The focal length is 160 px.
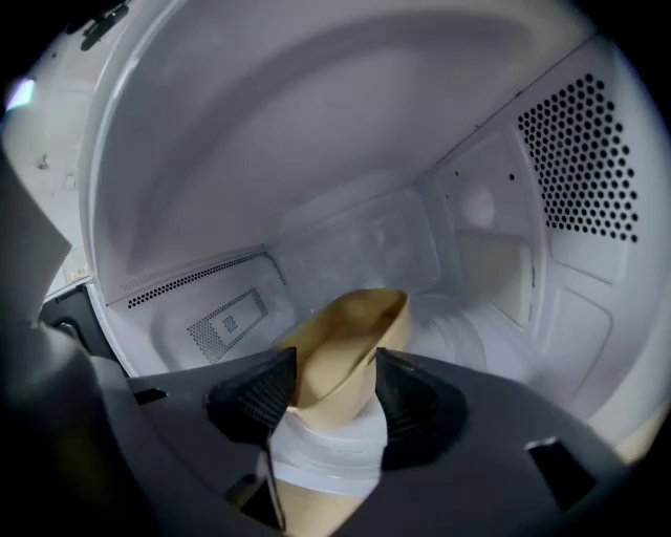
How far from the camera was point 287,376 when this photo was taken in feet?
0.28

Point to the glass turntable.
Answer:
(466, 329)

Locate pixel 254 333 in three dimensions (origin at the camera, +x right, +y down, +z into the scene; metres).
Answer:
(-0.131, 0.103, 0.230)

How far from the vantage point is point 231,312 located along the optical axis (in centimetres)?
20.4

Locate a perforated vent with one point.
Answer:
(582, 157)

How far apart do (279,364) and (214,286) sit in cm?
17.6

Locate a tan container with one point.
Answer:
(345,341)

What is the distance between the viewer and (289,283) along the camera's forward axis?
1.076 feet

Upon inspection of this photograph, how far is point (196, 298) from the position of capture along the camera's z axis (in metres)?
0.15

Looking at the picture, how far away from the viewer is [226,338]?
0.18 m

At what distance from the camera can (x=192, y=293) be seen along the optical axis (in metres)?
0.15

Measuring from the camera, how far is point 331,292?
0.31m

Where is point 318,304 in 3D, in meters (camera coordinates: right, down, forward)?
(-0.035, 0.073, 0.323)

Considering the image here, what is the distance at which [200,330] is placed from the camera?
0.495ft
